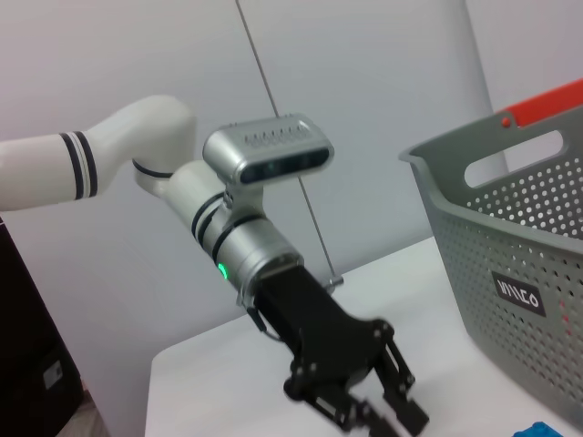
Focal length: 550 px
Input: Say whether pixel (397, 38) sits closer to the lens than pixel (230, 369) does.
Output: nope
Input: Say whether pixel (192, 87) sits closer to the lens than pixel (213, 193) does.
Output: nope
Input: Say whether pixel (84, 303) sits closer to the lens than pixel (485, 361) does.
Output: nope
Input: What's the distance from my viewpoint to pixel (523, 160) in cm? Tell me briefly.
Output: Depth: 80.7 centimeters.
Input: Give an estimate of the distance between pixel (397, 38) and pixel (230, 369). I need it in cm. Tell me briefly.
Output: 48.7 centimeters or so.
